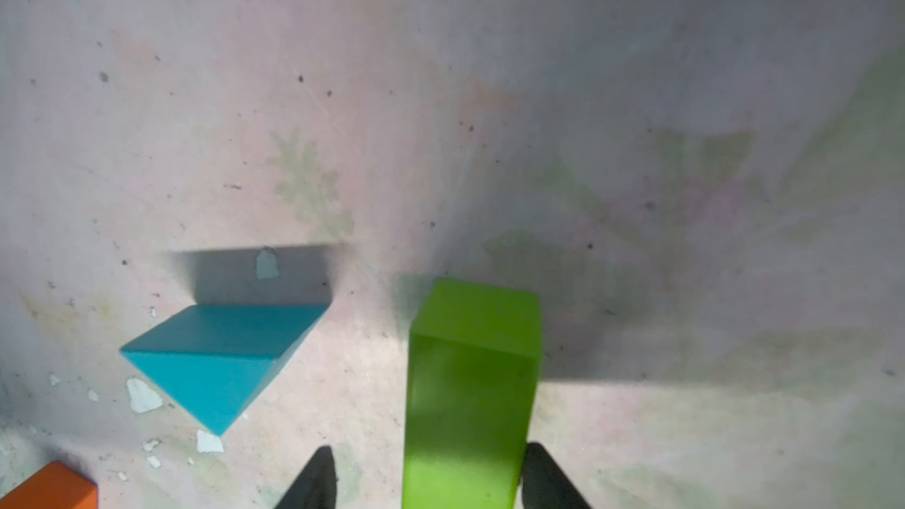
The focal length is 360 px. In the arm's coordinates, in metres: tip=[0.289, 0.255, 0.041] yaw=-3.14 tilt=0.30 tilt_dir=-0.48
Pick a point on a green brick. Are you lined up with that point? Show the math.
Green brick: at (472, 410)
Where the gripper would land: (419, 454)
Error right in the image ~ 0.013 m
Error up in the image ~ 0.020 m
Image right, in the arm's axes = (cos(yaw), sin(yaw)) = (cos(-3.14), sin(-3.14)) = (-1.000, -0.002)
Image up, in the arm's axes = (-sin(yaw), cos(yaw)) = (0.002, -1.000)
Move = error right * image right + error up * image up = 0.013 * (-1.000, -0.002) + 0.020 * (0.002, -1.000) = (-0.013, -0.020) m
Goal = tip + move = (0.289, 0.255) + (-0.013, -0.020) = (0.276, 0.235) m
Length of the move = sqrt((-0.013)**2 + (-0.020)**2) = 0.024 m
Lined up (within 0.02 m)? 0.024 >= 0.02, so no
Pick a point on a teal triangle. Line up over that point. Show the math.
Teal triangle: at (223, 360)
Where the gripper would land: (419, 454)
Error right in the image ~ -0.055 m
Error up in the image ~ 0.019 m
Image right, in the arm's axes = (cos(yaw), sin(yaw)) = (cos(-3.14), sin(-3.14)) = (-1.000, -0.002)
Image up, in the arm's axes = (-sin(yaw), cos(yaw)) = (0.002, -1.000)
Move = error right * image right + error up * image up = -0.055 * (-1.000, -0.002) + 0.019 * (0.002, -1.000) = (0.055, -0.019) m
Goal = tip + move = (0.289, 0.255) + (0.055, -0.019) = (0.344, 0.236) m
Length of the move = sqrt(0.055**2 + (-0.019)**2) = 0.058 m
Lined up already (within 0.02 m)? 0.058 >= 0.02, so no
